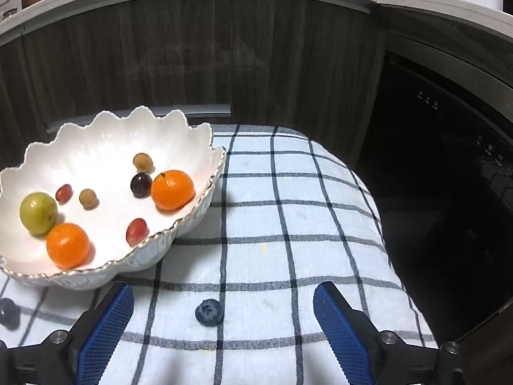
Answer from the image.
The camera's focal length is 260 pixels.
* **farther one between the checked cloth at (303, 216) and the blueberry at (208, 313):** The checked cloth.
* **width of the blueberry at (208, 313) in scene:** 2 cm.
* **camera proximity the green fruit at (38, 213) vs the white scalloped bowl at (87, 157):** The green fruit.
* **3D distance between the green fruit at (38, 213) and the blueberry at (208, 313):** 21 cm.
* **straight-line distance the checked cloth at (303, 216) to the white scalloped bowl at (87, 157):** 31 cm.
